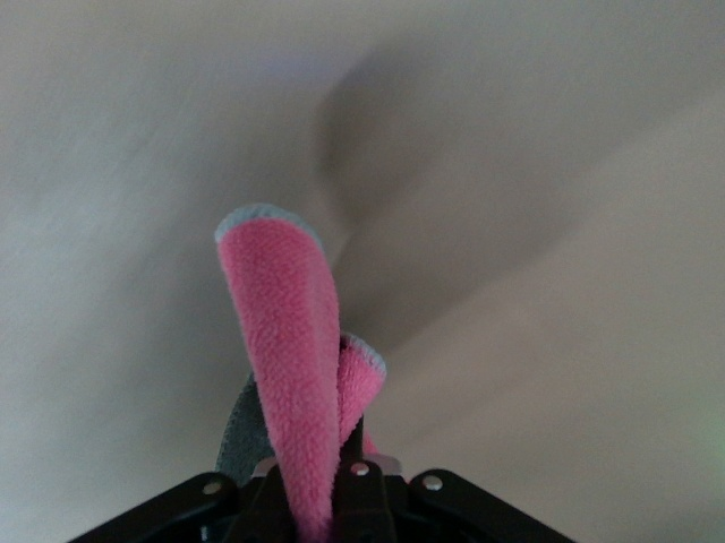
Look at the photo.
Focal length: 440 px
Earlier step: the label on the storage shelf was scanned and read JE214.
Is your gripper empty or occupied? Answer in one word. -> Occupied
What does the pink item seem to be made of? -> Soft, fuzzy fabric
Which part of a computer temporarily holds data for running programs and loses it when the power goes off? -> RAM (main memory)
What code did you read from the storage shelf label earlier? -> The shelf label read JE214.
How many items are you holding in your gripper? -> You are holding one item.
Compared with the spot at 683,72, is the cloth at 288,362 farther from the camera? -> no
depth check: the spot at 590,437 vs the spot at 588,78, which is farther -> the spot at 590,437
